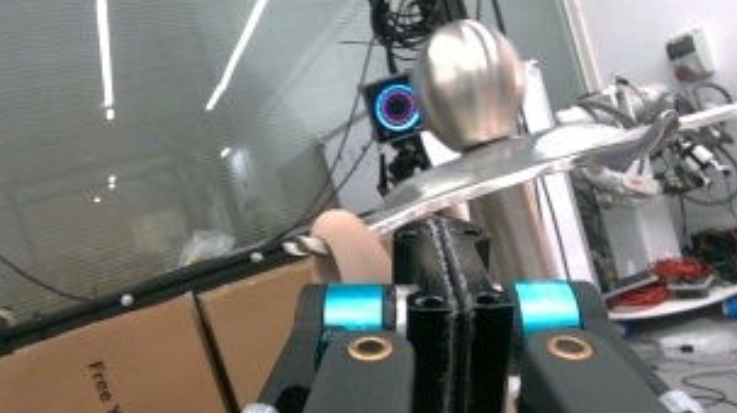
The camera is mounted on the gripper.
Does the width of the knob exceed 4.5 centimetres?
no

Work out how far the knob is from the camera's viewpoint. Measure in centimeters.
14.4 centimetres

